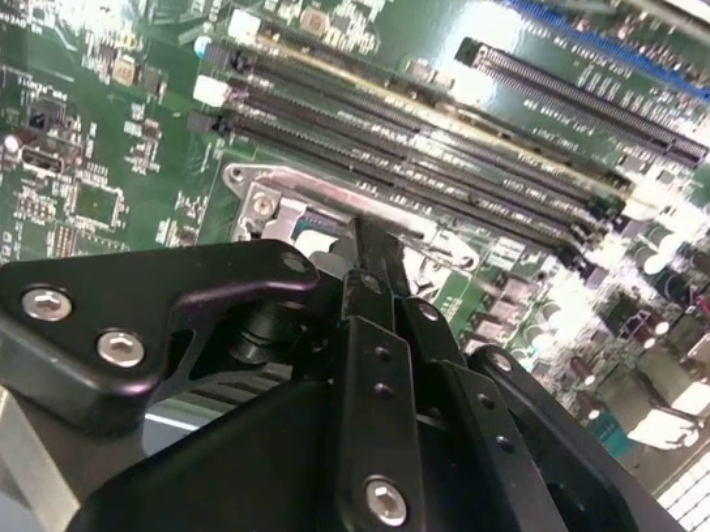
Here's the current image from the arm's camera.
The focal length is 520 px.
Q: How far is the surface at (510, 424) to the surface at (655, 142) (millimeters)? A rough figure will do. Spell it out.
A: One hundred thirty-seven millimetres.
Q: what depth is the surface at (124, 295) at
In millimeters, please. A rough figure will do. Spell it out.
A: Seventy-eight millimetres.
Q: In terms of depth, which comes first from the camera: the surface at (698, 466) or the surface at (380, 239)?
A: The surface at (380, 239).
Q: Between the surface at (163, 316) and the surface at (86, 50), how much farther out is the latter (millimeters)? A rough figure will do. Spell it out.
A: Eighty-eight millimetres.
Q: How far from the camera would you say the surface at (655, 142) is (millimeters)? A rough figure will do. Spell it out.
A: One hundred eighty-one millimetres.
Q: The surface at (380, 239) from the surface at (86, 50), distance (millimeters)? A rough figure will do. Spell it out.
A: One hundred fifteen millimetres.
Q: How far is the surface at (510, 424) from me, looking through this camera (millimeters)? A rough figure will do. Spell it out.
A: Ninety millimetres.
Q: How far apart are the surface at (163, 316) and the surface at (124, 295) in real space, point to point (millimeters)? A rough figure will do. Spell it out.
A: Seven millimetres.
